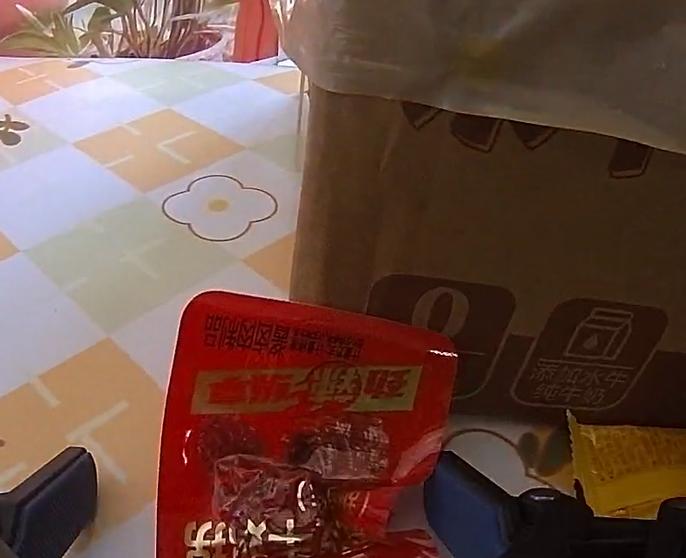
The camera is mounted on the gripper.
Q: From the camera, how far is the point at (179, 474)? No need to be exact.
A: 13 centimeters
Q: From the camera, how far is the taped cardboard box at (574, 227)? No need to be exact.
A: 14 centimeters
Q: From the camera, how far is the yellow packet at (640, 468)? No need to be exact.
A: 17 centimeters
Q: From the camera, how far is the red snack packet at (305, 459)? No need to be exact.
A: 14 centimeters
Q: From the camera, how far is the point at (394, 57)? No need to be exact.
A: 11 centimeters
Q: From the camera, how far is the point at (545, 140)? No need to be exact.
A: 12 centimeters
